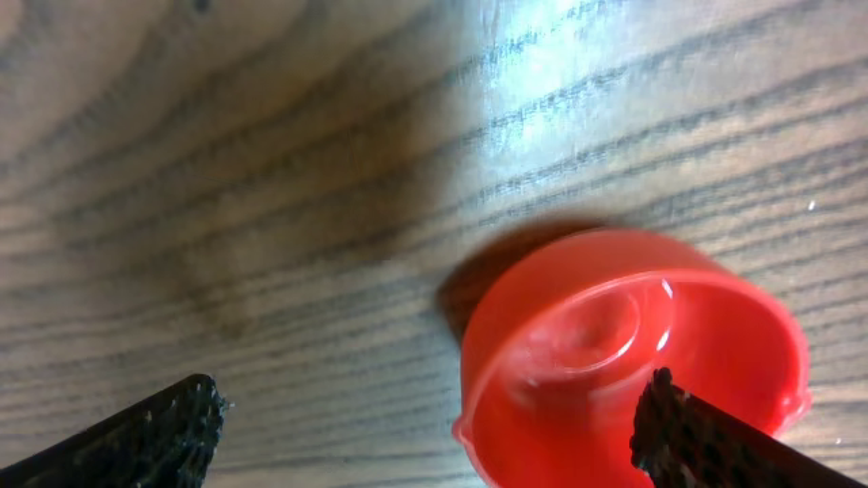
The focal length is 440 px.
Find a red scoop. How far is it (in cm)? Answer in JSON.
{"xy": [616, 305], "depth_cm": 10.9}
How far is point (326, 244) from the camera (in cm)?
10.2
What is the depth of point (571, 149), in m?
0.097
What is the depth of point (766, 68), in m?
0.093
